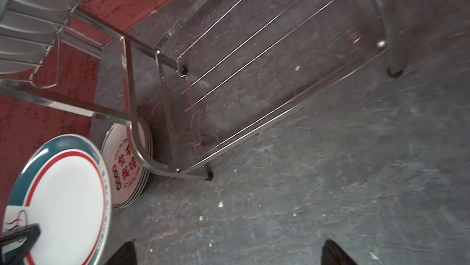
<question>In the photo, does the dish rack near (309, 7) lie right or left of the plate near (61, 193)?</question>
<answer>right</answer>
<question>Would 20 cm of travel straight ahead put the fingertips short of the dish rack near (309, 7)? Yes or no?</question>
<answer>Yes.</answer>
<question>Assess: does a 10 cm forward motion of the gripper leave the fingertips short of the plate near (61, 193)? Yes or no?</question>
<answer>Yes.</answer>
